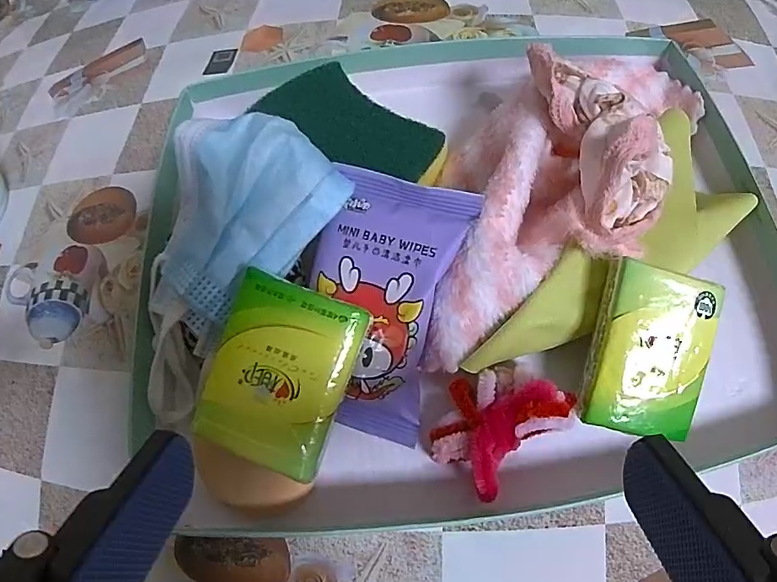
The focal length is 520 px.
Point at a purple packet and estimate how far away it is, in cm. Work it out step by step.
Location: (383, 254)
Endpoints: (348, 425), (410, 183)
Size in pixels = √((410 - 348)² + (425 - 183)²) = 250 px
Real size ≈ 9.8 cm
Distance = focal length · real size / size in pixels = 520 · 9.8 / 250 = 20.4 cm
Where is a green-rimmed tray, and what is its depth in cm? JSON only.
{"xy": [766, 387], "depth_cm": 19.5}
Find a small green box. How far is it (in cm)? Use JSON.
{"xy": [649, 353], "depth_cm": 17.3}
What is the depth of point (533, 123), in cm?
20.5
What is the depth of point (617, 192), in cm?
17.2
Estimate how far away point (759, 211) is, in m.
0.209
